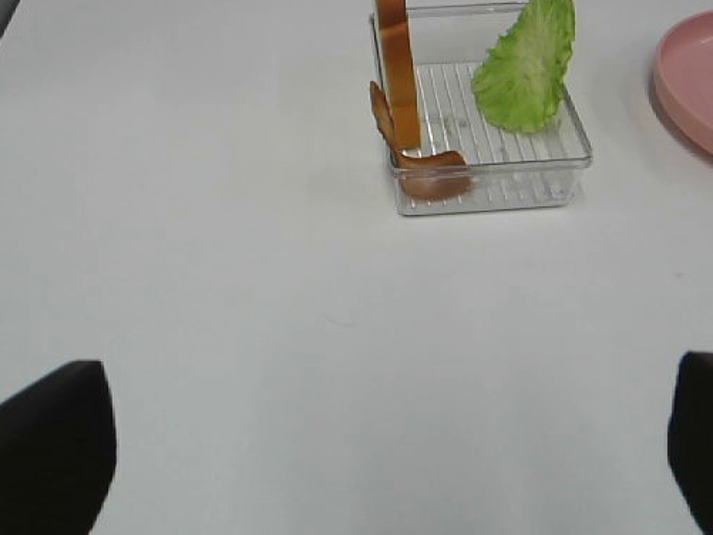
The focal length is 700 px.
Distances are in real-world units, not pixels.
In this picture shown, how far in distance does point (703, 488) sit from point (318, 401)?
0.968 feet

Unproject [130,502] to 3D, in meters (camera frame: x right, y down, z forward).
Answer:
(-0.111, 0.115, 0.363)

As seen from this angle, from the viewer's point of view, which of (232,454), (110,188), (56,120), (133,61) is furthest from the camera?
(133,61)

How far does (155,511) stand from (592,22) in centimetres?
53.0

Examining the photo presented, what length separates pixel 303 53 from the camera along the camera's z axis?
59.7cm

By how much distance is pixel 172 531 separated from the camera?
0.35 m

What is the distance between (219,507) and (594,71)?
0.44 meters

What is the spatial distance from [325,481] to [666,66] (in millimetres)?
426

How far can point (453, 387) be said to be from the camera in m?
0.40

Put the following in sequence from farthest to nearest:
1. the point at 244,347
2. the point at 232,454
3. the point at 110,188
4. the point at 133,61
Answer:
the point at 133,61 > the point at 110,188 > the point at 244,347 > the point at 232,454

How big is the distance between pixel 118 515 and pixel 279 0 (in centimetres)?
47.0

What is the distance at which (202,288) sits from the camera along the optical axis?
0.45 m

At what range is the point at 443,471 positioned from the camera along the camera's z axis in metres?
0.37

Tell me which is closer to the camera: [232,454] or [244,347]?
[232,454]

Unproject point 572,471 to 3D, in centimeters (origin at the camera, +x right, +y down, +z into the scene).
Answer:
(11.1, 10.4, 36.4)

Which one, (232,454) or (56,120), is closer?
(232,454)

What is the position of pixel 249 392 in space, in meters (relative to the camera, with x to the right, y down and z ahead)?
(-0.059, 0.069, 0.400)

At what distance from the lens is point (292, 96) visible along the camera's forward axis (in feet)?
1.84

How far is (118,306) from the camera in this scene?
43.8cm

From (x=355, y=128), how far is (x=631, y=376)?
26.8 cm

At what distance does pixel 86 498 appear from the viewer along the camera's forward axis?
0.376 feet

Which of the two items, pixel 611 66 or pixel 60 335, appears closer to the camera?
pixel 60 335

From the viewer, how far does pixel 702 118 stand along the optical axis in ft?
1.61
